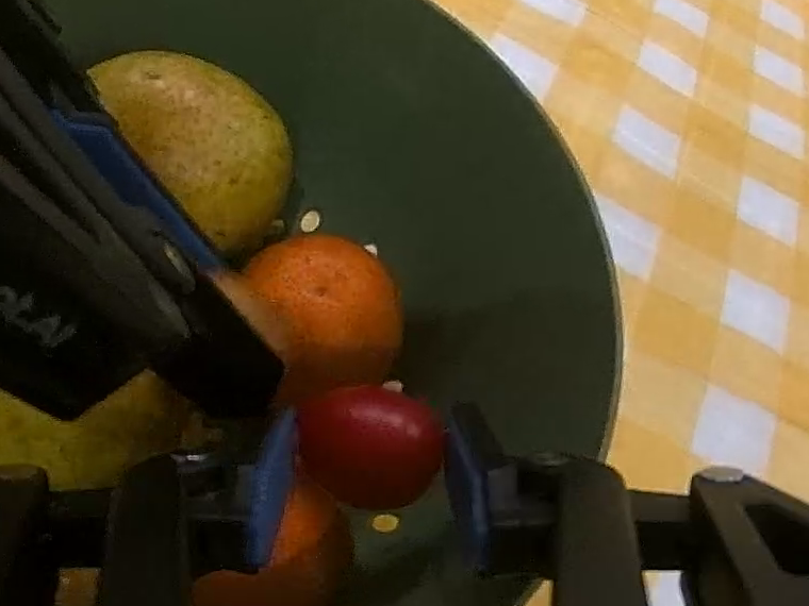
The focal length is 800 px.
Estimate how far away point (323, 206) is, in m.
0.23
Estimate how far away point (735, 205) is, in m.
0.30
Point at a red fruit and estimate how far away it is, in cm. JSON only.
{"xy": [370, 444], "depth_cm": 14.4}
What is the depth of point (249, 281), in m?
0.20
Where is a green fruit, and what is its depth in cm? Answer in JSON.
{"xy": [204, 133], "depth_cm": 18.6}
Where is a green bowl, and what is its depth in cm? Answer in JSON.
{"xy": [429, 156], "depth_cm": 20.7}
